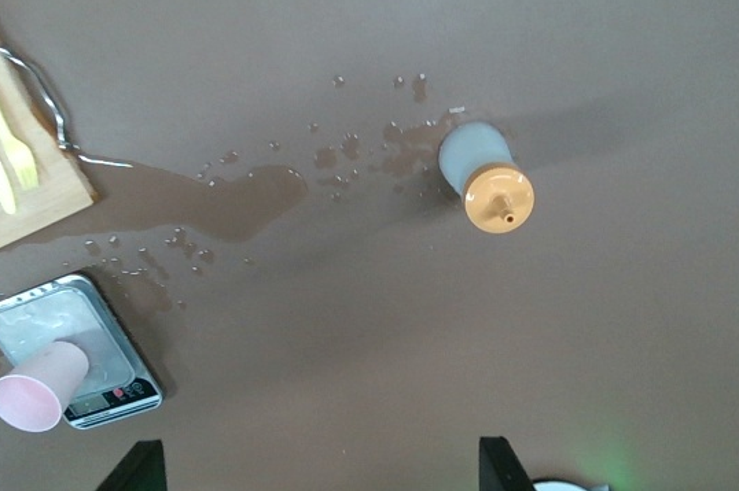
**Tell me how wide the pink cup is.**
~69 mm

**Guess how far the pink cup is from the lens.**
~562 mm

